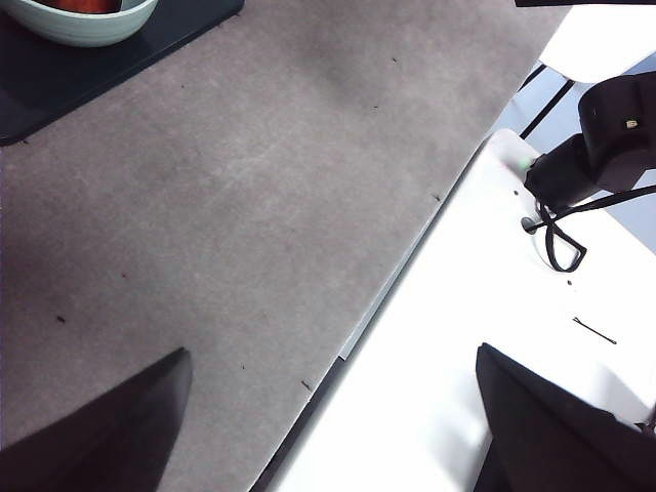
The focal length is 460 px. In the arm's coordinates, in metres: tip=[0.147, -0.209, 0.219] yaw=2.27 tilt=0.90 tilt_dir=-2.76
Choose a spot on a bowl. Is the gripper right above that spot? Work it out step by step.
Bowl: pixel (83, 25)
Spot straight below the gripper: (222, 434)
Offset right in the image ≈ -0.122 m
Offset up in the image ≈ 0.234 m
Image right, in the arm's axes = (cos(yaw), sin(yaw)) = (cos(2.27), sin(2.27)) = (-0.644, 0.765)
Image up, in the arm's axes = (-sin(yaw), cos(yaw)) = (-0.765, -0.644)
Move = offset right × image right + offset up × image up = -0.122 × (-0.644, 0.765) + 0.234 × (-0.765, -0.644) = (-0.100, -0.244) m
Goal = tip + move = (0.147, -0.209) + (-0.100, -0.244) = (0.047, -0.453) m
Length of the move = √((-0.100)² + (-0.244)²) = 0.264 m
Lined up (within 0.02 m)? 0.264 ≥ 0.02, so no
